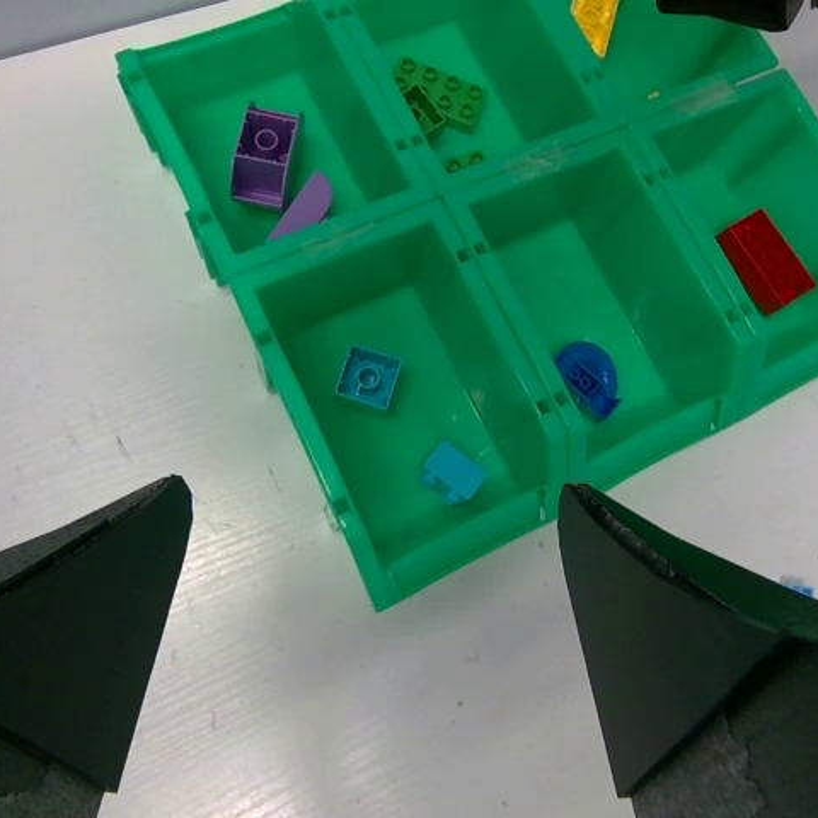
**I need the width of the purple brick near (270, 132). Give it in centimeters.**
Something like 3.1 centimeters.

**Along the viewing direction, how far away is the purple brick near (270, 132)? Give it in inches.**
Maybe 15.3 inches.

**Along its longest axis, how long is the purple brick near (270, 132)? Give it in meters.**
I'd say 0.054 meters.

